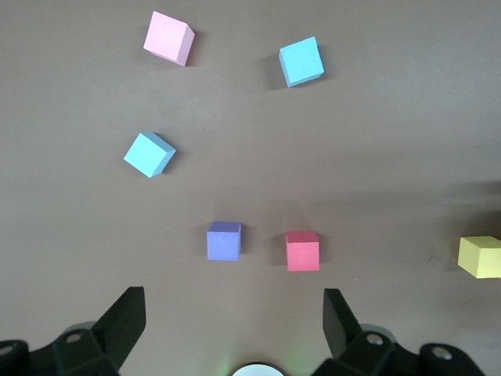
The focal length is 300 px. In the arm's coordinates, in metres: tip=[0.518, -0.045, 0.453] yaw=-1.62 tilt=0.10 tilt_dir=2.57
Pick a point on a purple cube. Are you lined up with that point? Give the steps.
Purple cube: pixel (224, 239)
Going straight down, the gripper lands at: (259, 181)
Error right in the image: about -0.068 m
Error up in the image: about -0.102 m
Image right, in the arm's axes = (cos(yaw), sin(yaw)) = (cos(-1.62), sin(-1.62)) = (-0.049, -0.999)
Image up, in the arm's axes = (-sin(yaw), cos(yaw)) = (0.999, -0.049)
Move = error right * image right + error up * image up = -0.068 * (-0.049, -0.999) + (-0.102) * (0.999, -0.049) = (-0.099, 0.073) m
Target = tip + move = (0.518, -0.045) + (-0.099, 0.073) = (0.419, 0.028) m
Distance to move = sqrt((-0.099)^2 + 0.073^2) = 0.123 m
Lined up (within 0.02 m)? 0.123 >= 0.02, so no
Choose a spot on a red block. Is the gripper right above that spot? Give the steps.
Red block: pixel (302, 251)
Going straight down, the gripper lands at: (259, 181)
Error right in the image: about 0.082 m
Error up in the image: about -0.126 m
Image right, in the arm's axes = (cos(yaw), sin(yaw)) = (cos(-1.62), sin(-1.62)) = (-0.049, -0.999)
Image up, in the arm's axes = (-sin(yaw), cos(yaw)) = (0.999, -0.049)
Move = error right * image right + error up * image up = 0.082 * (-0.049, -0.999) + (-0.126) * (0.999, -0.049) = (-0.130, -0.076) m
Target = tip + move = (0.518, -0.045) + (-0.130, -0.076) = (0.388, -0.121) m
Distance to move = sqrt((-0.130)^2 + (-0.076)^2) = 0.151 m
Lined up (within 0.02 m)? 0.151 >= 0.02, so no
